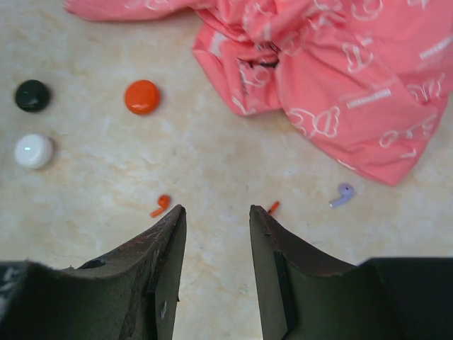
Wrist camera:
If you swept your gaze across the photo from one side edge to the other, which edge, right or left, should you start from to reach the lavender earbud at pixel (x=347, y=191) as late as possible?
left
After mirroring the image left-to-right, on which side of the gripper, left or right, would the lavender earbud at pixel (x=347, y=191) sit?
left
Is the pink cloth at pixel (x=357, y=71) closer to the image's left edge than to its right edge?
no
